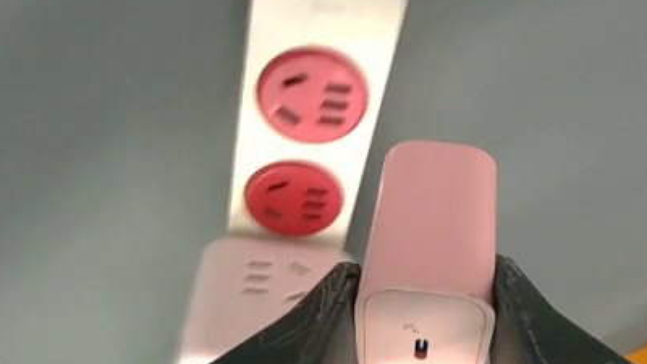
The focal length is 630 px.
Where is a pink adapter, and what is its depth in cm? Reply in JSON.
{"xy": [422, 313], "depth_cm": 12.2}
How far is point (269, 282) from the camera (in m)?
0.236
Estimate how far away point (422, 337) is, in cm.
12.6
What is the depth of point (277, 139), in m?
0.219
